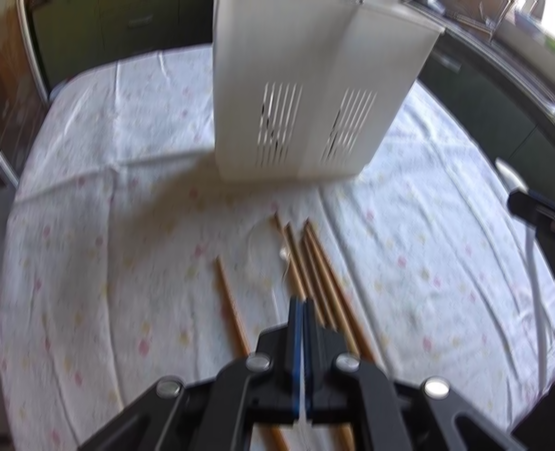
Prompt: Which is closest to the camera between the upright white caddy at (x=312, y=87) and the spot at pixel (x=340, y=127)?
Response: the upright white caddy at (x=312, y=87)

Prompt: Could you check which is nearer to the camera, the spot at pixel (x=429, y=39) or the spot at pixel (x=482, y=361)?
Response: the spot at pixel (x=429, y=39)

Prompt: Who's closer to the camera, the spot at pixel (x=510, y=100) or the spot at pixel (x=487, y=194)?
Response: the spot at pixel (x=487, y=194)

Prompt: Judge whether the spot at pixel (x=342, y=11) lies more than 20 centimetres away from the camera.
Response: no

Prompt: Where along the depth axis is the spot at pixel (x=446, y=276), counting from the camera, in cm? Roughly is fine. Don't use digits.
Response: twenty-two centimetres

